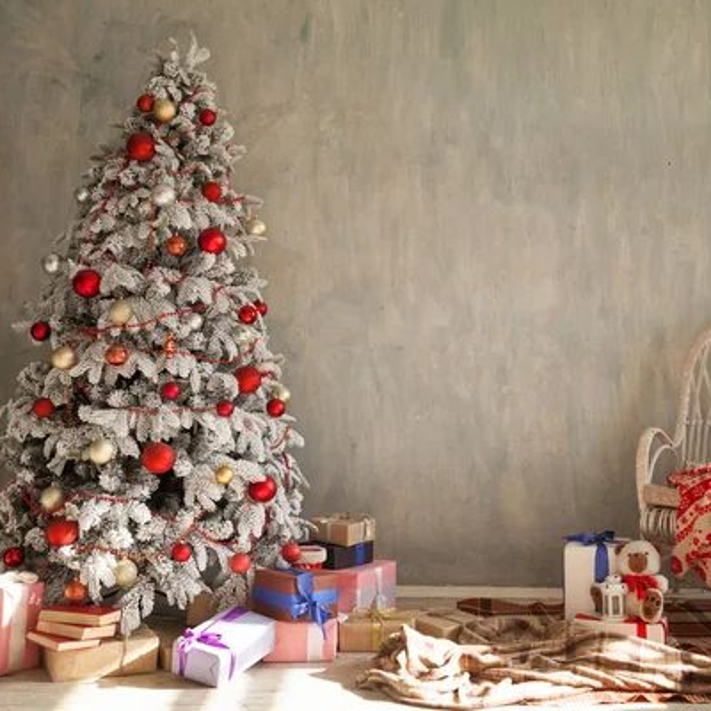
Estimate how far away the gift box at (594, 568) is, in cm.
319.3
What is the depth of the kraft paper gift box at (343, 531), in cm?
338.5
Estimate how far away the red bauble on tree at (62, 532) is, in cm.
282.8
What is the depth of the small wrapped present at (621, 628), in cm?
292.4
